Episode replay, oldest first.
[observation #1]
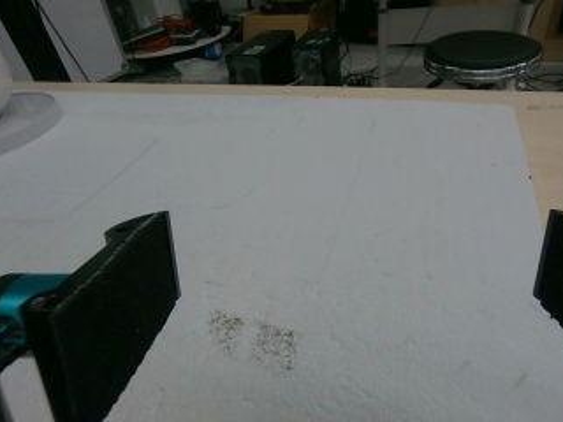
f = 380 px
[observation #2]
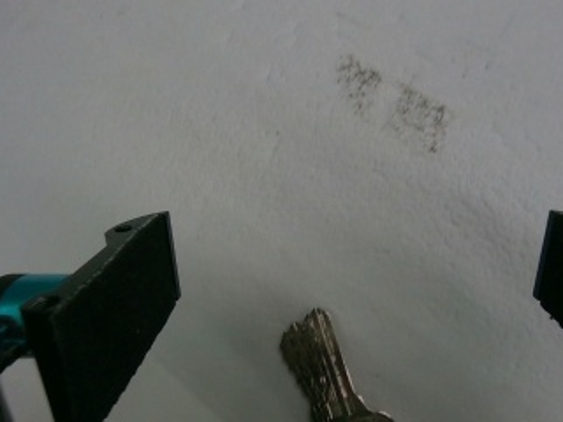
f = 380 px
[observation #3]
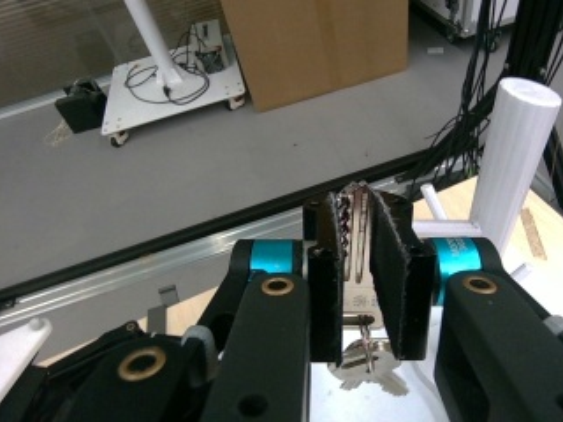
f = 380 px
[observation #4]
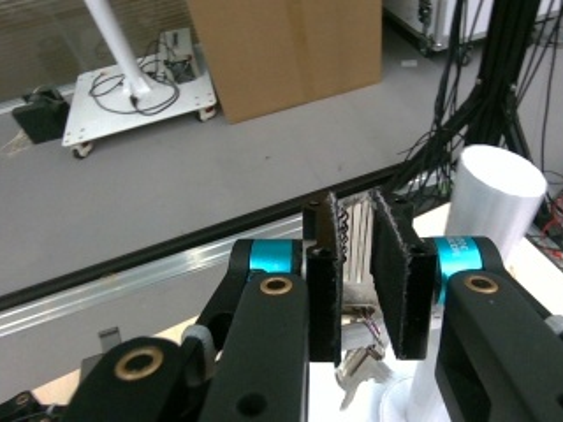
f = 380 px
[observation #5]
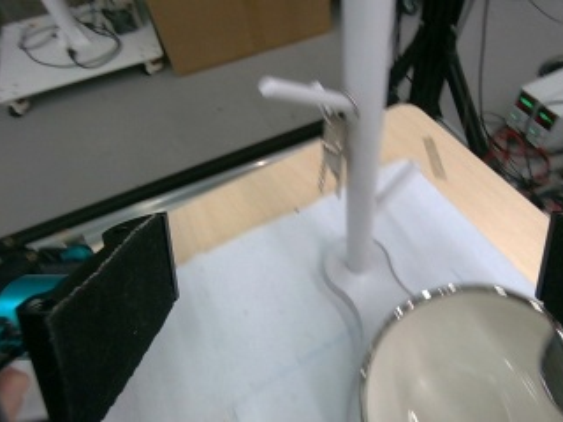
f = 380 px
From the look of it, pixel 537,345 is 19 cm from the camera.
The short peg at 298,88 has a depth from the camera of 16 cm.
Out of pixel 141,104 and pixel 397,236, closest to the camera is pixel 397,236.
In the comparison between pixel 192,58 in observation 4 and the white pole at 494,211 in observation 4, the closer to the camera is the white pole at 494,211 in observation 4.
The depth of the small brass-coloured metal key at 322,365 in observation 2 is 12 cm.
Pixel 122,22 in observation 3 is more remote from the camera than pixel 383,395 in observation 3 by 178 cm.
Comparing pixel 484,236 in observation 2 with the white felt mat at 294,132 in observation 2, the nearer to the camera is pixel 484,236 in observation 2.
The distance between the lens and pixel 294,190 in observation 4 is 139 cm.
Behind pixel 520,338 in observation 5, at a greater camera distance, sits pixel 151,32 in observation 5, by 160 cm.
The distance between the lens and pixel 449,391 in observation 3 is 7 cm.
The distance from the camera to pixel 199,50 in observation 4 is 199 cm.
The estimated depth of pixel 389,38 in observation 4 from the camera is 207 cm.
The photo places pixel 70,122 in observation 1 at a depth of 45 cm.
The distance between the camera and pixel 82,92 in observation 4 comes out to 202 cm.
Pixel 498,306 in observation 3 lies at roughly 6 cm from the camera.
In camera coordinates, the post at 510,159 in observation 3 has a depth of 13 cm.
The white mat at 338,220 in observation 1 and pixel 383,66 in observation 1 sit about 168 cm from each other.
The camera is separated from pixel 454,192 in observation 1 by 26 cm.
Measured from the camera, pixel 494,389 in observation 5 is 24 cm away.
